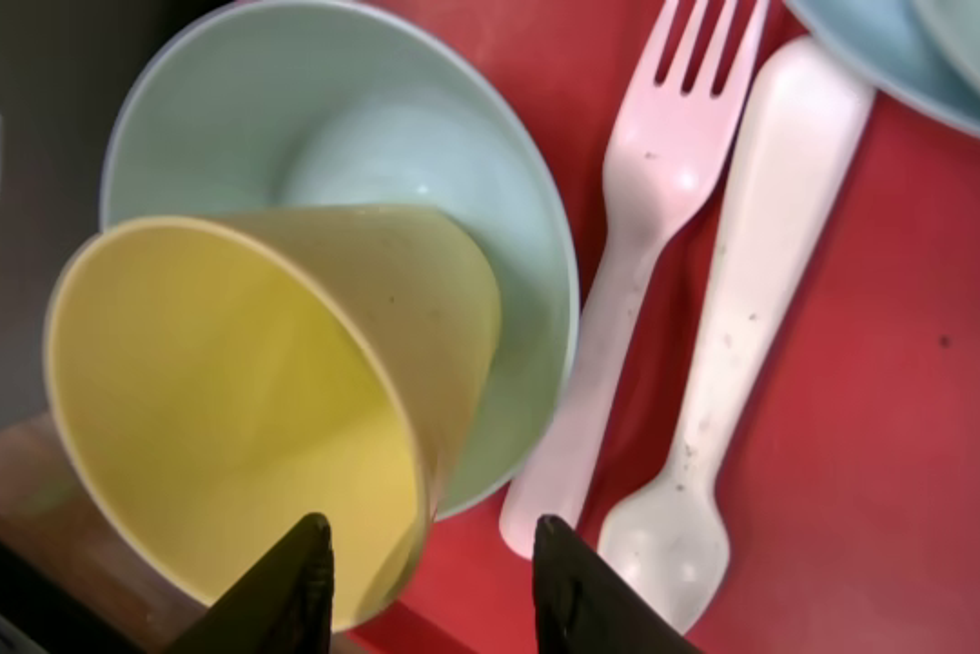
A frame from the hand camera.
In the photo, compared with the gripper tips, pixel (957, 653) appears lower.
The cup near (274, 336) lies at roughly 147 millimeters from the camera.
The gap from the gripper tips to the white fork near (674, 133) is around 101 millimeters.
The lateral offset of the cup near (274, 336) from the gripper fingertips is 39 millimeters left.
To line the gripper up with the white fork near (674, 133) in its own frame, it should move 54 millimeters right and 56 millimeters up.
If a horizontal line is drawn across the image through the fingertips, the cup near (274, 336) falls above it.
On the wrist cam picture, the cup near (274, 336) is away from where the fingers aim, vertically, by 7 millimeters up.
